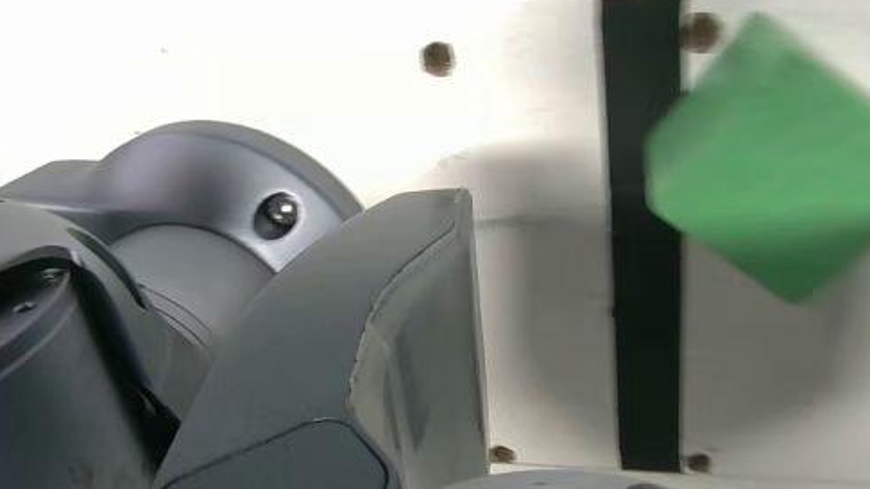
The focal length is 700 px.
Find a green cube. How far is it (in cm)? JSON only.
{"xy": [777, 162], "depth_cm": 13.3}
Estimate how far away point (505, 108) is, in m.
0.181
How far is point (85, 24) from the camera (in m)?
0.194
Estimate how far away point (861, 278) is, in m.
0.183
